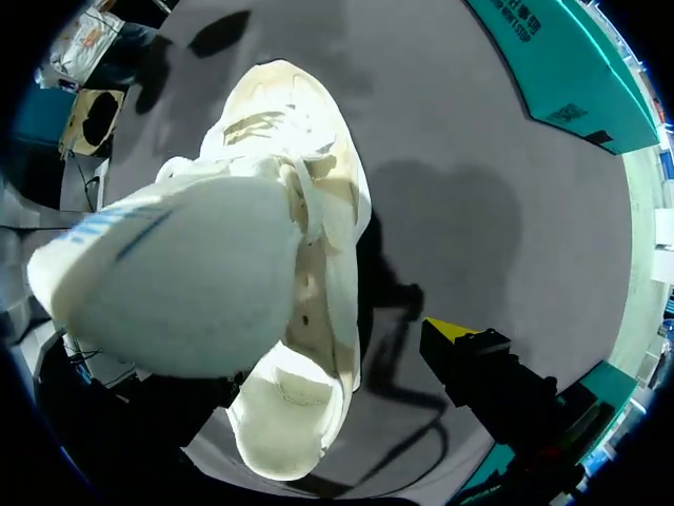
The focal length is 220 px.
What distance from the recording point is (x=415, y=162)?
0.559 ft

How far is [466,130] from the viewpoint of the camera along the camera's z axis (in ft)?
0.537

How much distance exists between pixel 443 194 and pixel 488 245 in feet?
0.201

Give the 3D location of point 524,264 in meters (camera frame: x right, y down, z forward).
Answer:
(0.179, 0.021, 0.163)

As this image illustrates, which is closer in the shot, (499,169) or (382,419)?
(499,169)

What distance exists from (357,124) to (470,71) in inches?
6.01

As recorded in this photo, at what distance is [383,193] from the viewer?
0.174 metres

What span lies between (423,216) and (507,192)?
0.092 m

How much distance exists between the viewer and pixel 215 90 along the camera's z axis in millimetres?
183

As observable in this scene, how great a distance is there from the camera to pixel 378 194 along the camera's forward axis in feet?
0.573

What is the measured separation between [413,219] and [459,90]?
0.147 metres

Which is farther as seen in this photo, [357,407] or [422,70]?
[357,407]

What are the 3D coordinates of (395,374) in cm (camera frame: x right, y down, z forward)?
(5.1, 12.4, 18.0)

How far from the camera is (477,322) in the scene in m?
0.170

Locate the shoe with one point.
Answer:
[306,201]

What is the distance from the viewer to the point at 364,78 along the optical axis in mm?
170

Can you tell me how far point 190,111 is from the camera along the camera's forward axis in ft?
0.614

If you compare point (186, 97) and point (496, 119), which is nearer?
point (496, 119)
